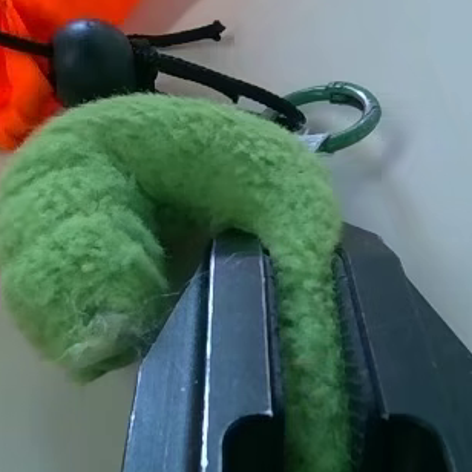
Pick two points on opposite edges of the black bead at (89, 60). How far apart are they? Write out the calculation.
True size ≈ 1.6 cm
Endpoints: (53, 67), (132, 52)
Size in pixels = sqrt((132 - 53)^2 + (67 - 52)^2) = 80 px
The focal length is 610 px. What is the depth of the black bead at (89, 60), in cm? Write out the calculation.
Depth = focal length * true size / size in pixels = 610 * 1.6 / 80 = 12.2 cm
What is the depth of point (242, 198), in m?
0.09
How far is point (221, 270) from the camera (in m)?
0.08
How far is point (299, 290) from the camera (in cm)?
7.3
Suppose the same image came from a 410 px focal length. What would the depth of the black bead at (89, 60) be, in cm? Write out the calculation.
Depth = focal length * true size / size in pixels = 410 * 1.6 / 80 = 8.2 cm
